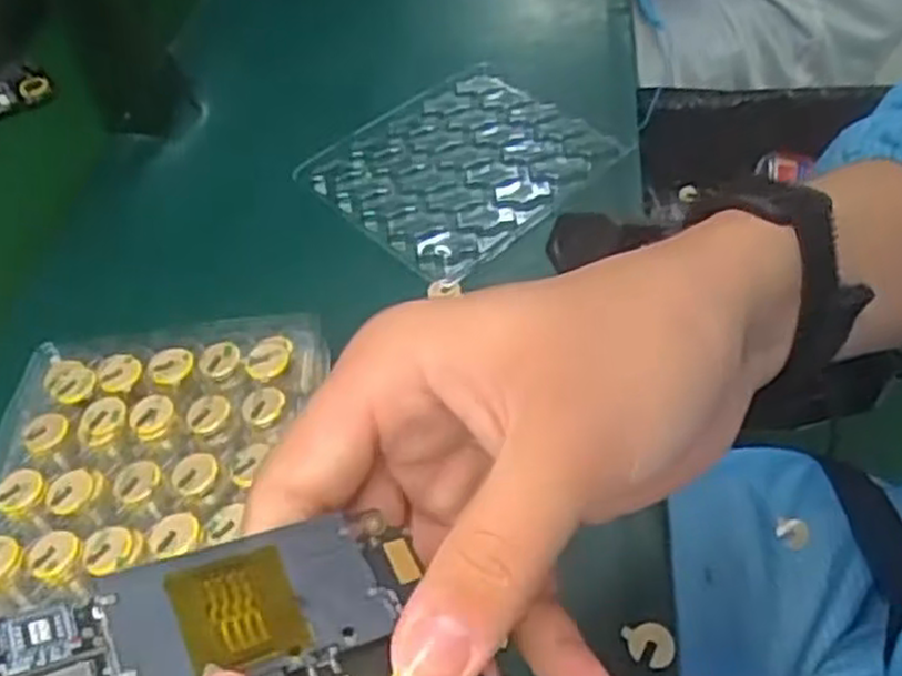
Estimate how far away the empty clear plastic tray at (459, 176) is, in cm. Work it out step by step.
Endpoints: (297, 180), (624, 147)
Actual size ≈ 21.0 cm
Size in pixels = √((624 - 297)² + (180 - 147)²) = 329 px
Focal length ≈ 870 px
Depth = focal length · actual size / size in pixels = 870 · 21.0 / 329 = 55.5 cm
